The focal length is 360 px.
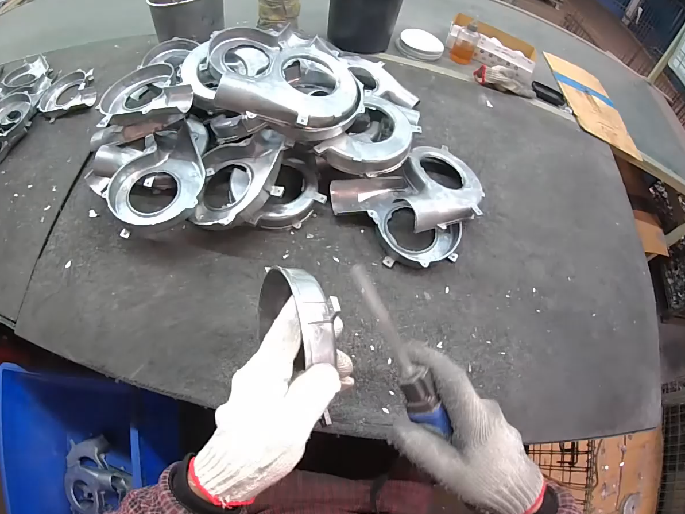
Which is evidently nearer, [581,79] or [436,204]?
[436,204]

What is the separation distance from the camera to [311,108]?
17.17 inches

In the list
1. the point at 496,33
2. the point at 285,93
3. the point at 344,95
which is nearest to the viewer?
the point at 285,93

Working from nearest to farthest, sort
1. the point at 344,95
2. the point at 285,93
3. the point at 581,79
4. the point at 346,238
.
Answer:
the point at 285,93, the point at 344,95, the point at 346,238, the point at 581,79

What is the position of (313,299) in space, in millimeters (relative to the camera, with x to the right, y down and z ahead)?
(-23, 34, 281)

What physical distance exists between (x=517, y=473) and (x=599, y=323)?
46.0cm

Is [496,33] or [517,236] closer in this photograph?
[517,236]

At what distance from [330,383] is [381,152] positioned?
344 mm

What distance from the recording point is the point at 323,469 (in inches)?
19.93

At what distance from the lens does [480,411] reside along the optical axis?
23.9 centimetres

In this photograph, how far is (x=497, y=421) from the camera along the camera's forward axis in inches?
9.41

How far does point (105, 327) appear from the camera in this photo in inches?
16.37

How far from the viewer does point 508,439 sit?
23.4 cm

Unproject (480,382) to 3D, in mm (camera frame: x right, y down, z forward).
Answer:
(200, 180, 461)

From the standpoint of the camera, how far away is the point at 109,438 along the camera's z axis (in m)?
0.695

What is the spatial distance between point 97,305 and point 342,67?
51.5 cm

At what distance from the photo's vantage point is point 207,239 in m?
0.503

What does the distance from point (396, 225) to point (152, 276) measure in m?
0.379

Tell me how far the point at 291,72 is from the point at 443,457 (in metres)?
0.559

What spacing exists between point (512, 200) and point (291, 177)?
0.412 meters

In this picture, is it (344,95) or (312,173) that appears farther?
(312,173)

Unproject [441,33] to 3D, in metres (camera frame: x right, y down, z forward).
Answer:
(0.303, -0.678, 0.888)

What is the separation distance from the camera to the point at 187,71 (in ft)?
1.618
